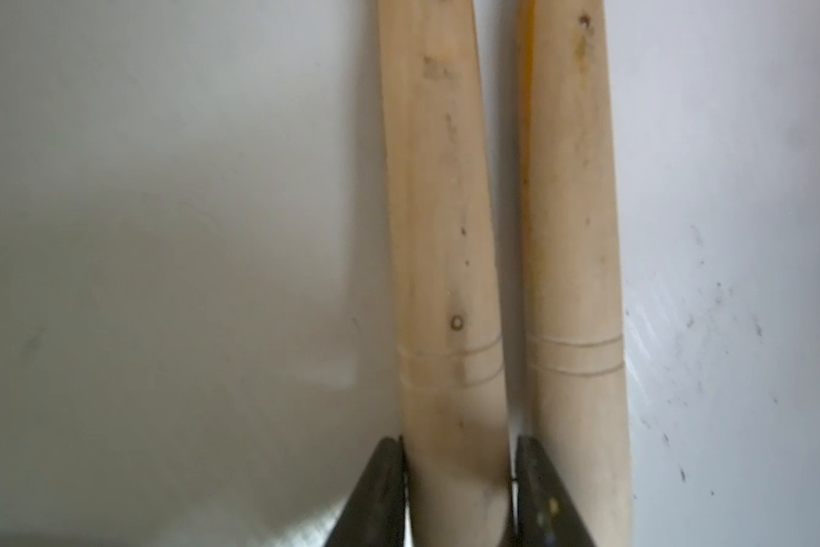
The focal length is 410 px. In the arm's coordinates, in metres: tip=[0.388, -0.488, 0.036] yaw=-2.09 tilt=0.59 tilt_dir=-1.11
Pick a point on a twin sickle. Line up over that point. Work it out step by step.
Twin sickle: at (567, 176)
Where the gripper would land: (463, 458)
Offset right in the image: about 0.021 m
Offset up in the image: about 0.060 m
Image right, in the arm's axes = (cos(yaw), sin(yaw)) = (cos(-2.09), sin(-2.09)) = (-0.496, -0.868)
Image up, in the arm's axes = (-sin(yaw), cos(yaw)) = (0.868, -0.496)
Move = offset right * image right + offset up * image up = 0.021 * (-0.496, -0.868) + 0.060 * (0.868, -0.496) = (0.042, -0.048) m
New position = tip + move = (0.388, -0.488) + (0.042, -0.048) = (0.430, -0.536) m
Length of the move = sqrt(0.042^2 + (-0.048)^2) = 0.064 m
Already lined up (within 0.02 m)? 0.064 >= 0.02, so no
